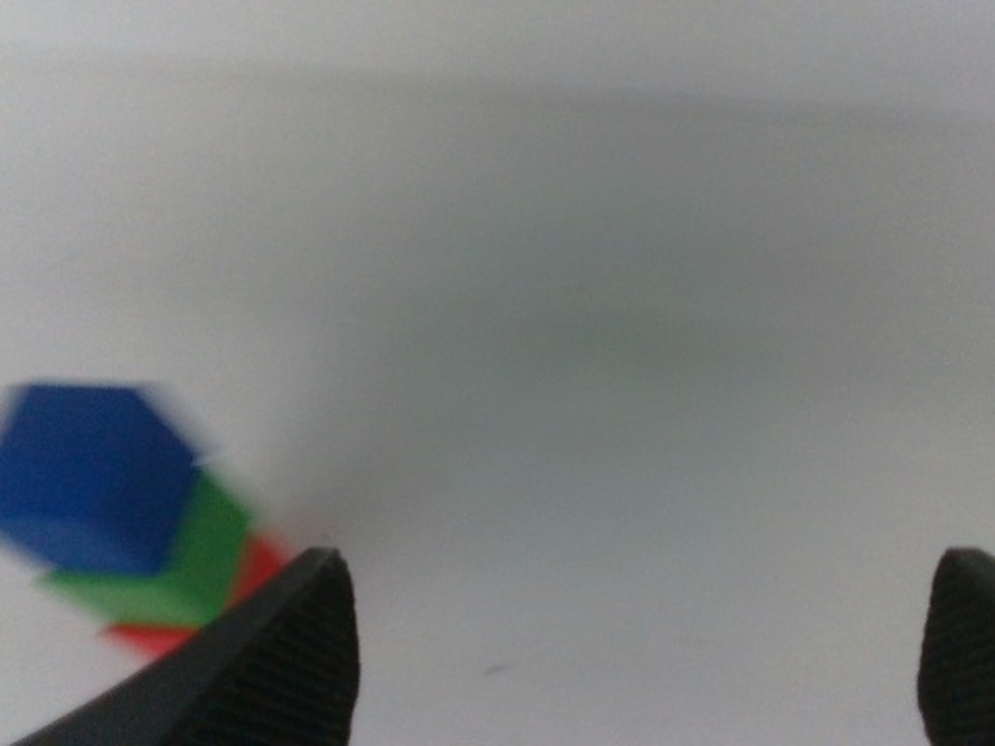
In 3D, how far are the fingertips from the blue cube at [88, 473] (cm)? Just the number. 25.2
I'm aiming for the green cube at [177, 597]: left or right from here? left
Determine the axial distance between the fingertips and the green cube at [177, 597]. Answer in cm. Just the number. 19.3
